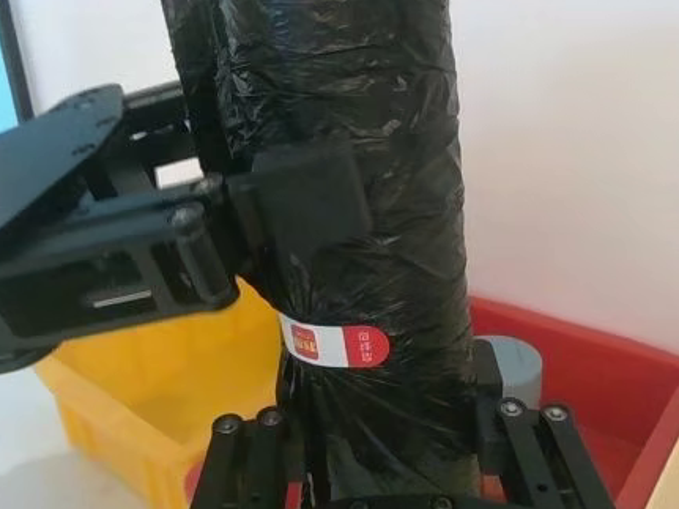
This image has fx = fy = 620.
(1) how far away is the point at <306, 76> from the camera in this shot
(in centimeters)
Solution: Approximately 10.9 centimeters.
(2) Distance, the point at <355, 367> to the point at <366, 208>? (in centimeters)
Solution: They're about 4.1 centimeters apart.
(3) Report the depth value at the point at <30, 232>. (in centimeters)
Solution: About 11.1 centimeters from the camera.
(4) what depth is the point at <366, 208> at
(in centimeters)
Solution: Its depth is about 11.6 centimeters.
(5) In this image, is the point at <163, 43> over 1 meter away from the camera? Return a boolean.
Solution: false
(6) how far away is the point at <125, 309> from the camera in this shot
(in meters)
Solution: Its depth is about 0.111 meters.
